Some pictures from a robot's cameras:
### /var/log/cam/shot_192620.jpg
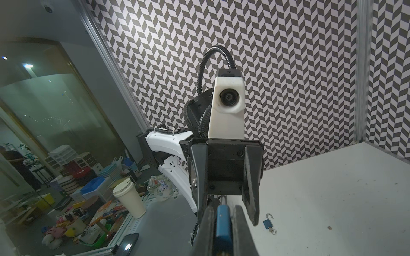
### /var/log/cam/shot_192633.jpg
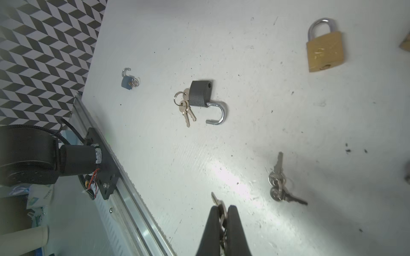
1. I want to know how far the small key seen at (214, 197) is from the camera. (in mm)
That's 161 millimeters.
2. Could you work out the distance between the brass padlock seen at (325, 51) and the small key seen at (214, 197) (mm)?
It's about 165 millimeters.
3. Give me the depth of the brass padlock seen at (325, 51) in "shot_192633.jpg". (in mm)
Around 115 millimeters.
